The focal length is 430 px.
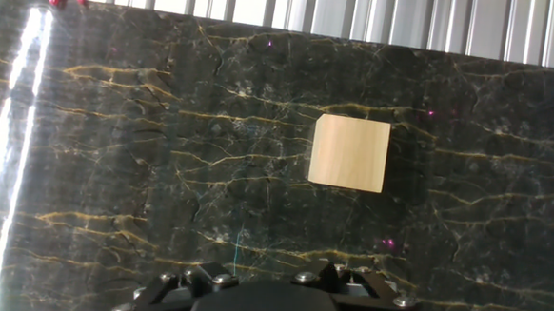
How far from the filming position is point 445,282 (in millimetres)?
428

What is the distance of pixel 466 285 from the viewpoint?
1.406 feet

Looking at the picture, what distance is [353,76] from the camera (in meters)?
0.432

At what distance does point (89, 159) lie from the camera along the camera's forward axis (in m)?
0.424

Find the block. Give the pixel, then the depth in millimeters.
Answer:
(348, 152), 371 millimeters

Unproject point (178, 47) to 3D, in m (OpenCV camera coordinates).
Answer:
(-0.099, -0.109, 0.429)

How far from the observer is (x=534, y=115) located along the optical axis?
1.421 ft

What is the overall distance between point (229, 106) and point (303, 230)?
0.469 ft

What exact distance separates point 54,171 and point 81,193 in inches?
1.34

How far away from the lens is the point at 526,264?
1.412 feet

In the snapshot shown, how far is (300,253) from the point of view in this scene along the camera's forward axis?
0.425 metres

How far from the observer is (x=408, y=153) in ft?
1.412

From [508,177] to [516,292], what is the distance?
113 mm

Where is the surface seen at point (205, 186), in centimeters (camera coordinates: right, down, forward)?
(-7.1, 3.1, 42.5)

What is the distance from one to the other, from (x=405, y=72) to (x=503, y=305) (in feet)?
0.815
